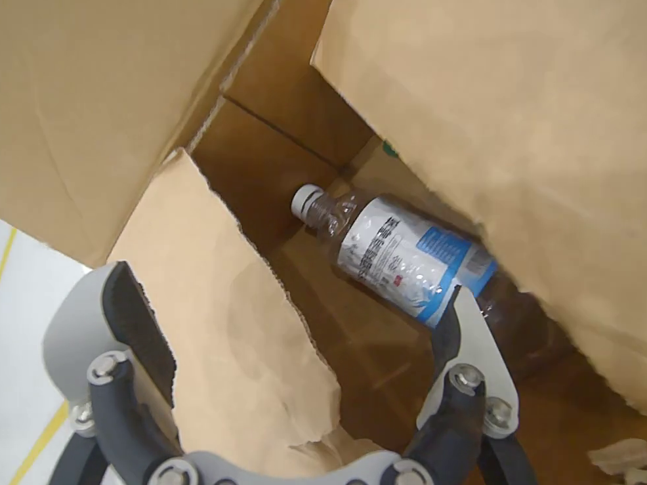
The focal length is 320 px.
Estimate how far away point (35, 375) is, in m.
2.170
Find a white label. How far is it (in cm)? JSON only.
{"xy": [397, 253], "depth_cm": 20.4}
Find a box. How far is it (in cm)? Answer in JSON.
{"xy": [149, 118], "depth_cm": 16.3}
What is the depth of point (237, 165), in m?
0.207
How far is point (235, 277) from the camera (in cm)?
15.4
